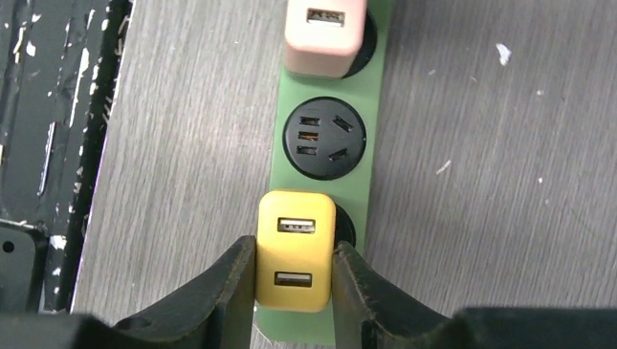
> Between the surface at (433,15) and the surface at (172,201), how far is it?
It comes to 6.5 inches.
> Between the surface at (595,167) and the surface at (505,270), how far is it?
It comes to 2.7 inches.
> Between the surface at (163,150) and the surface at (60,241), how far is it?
It comes to 2.9 inches.
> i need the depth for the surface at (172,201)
Around 8.5 inches.
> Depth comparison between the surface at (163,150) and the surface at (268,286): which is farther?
The surface at (163,150) is the farther one.
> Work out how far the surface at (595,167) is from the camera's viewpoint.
8.4 inches or so.
